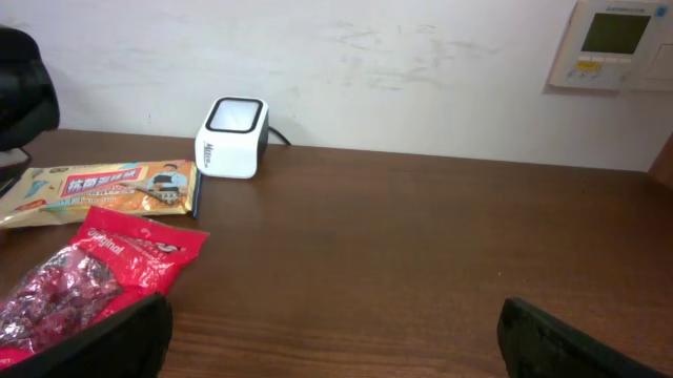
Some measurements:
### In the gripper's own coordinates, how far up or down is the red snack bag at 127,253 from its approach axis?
3.9in down

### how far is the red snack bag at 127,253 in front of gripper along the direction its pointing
Around 6.5in

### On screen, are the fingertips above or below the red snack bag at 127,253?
Below

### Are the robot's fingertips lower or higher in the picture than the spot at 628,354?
Higher

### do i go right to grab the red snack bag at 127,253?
No

